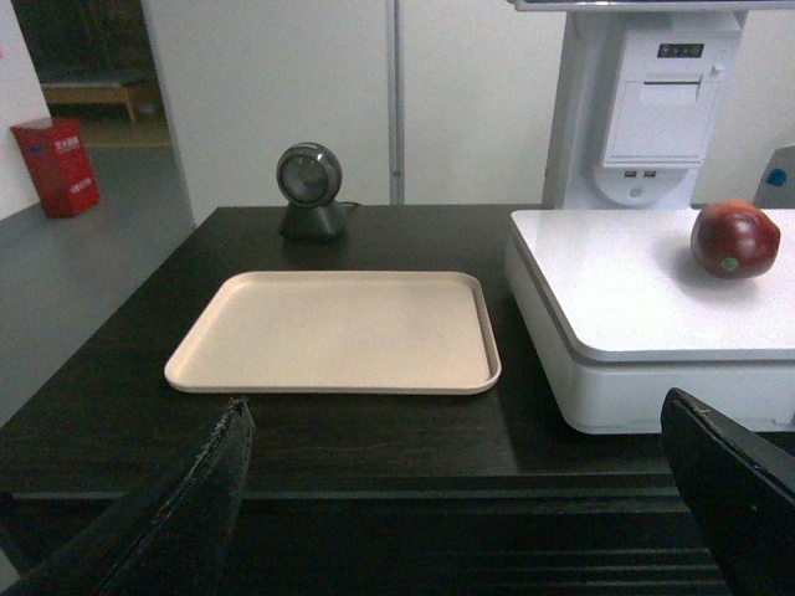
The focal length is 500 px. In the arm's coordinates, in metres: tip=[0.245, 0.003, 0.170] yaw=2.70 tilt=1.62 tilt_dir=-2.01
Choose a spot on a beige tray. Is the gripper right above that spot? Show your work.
Beige tray: at (277, 332)
Where the gripper would land: below the picture
Offset right in the picture ≈ -0.144 m
Offset up in the picture ≈ 0.370 m
Picture right, in the arm's axes = (cos(yaw), sin(yaw)) = (cos(2.70), sin(2.70)) = (-0.904, 0.427)
Picture up, in the arm's axes = (-sin(yaw), cos(yaw)) = (-0.427, -0.904)
Move = offset right · picture right + offset up · picture up = -0.144 · (-0.904, 0.427) + 0.370 · (-0.427, -0.904) = (-0.028, -0.396) m
Goal = tip + move = (0.245, 0.003) + (-0.028, -0.396) = (0.217, -0.393) m
Length of the move = √((-0.028)² + (-0.396)²) = 0.397 m
Lined up (within 0.02 m)? 0.397 ≥ 0.02, so no
